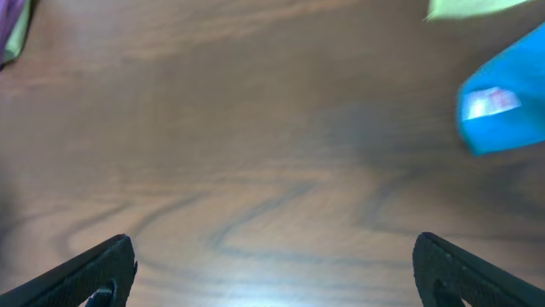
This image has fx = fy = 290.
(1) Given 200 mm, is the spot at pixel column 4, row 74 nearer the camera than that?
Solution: No.
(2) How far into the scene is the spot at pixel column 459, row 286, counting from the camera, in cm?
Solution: 7.4
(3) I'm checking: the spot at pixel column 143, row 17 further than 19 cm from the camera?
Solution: Yes.
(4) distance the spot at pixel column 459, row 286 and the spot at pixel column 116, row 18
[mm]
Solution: 478
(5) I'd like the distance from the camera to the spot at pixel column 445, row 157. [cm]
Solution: 23.1
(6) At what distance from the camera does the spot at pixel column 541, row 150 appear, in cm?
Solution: 21.3
